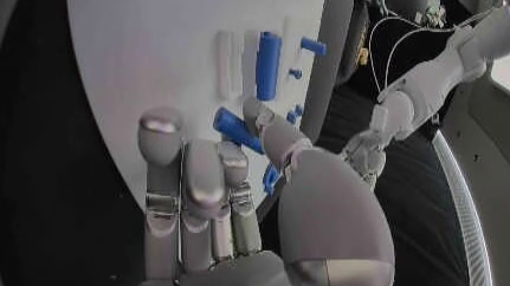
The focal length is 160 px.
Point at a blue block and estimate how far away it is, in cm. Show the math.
Pixel: (268, 60)
Opposite edges: (256, 65), (279, 68)
Apparent size = √((279 - 256)² + (68 - 65)²) = 23 px
Physical size ≈ 2.4 cm
Depth = focal length · physical size / apparent size = 160 · 2.4 / 23 = 16.7 cm
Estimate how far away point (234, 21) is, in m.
0.130
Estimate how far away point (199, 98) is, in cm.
13.9
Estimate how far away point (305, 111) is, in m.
0.434
